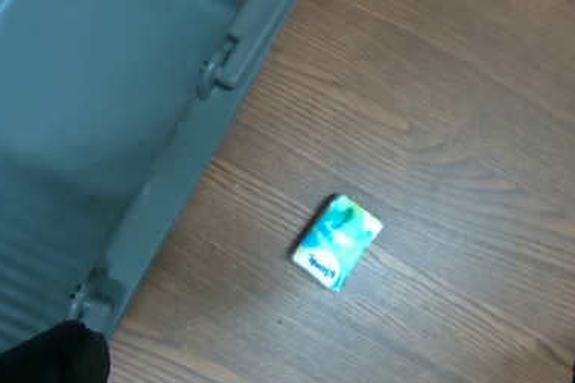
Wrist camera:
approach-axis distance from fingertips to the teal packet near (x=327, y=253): 11.3 in
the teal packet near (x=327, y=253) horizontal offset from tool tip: 0.3 in to the left
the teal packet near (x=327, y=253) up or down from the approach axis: down
